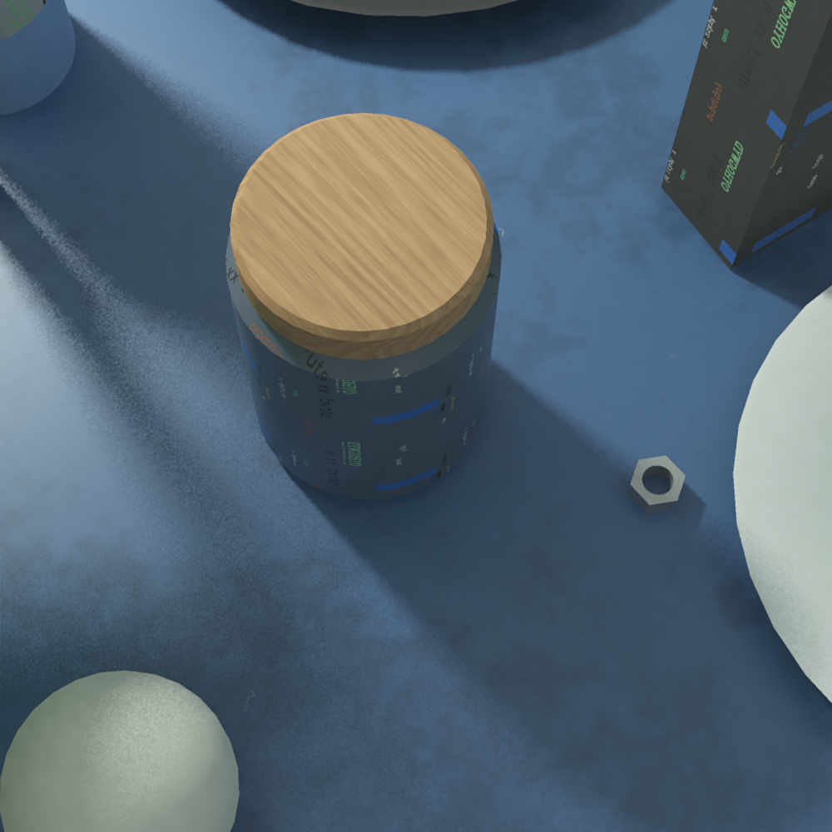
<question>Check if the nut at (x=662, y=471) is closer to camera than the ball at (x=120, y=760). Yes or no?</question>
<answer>no</answer>
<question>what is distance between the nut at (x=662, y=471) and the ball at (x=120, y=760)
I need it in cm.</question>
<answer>Approximately 20.2 cm.</answer>
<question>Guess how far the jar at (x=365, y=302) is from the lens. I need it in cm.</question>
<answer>Its depth is about 40.8 cm.</answer>
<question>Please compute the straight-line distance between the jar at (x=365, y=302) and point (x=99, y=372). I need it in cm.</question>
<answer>15.5 cm</answer>
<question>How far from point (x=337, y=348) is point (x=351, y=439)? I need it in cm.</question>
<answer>Roughly 5.5 cm.</answer>
